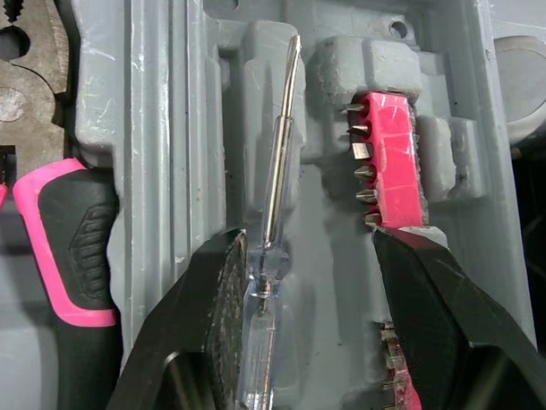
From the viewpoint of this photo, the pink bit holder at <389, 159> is four inches away.
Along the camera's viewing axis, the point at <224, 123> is four inches out.
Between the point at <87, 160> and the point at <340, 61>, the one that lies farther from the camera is the point at <340, 61>.
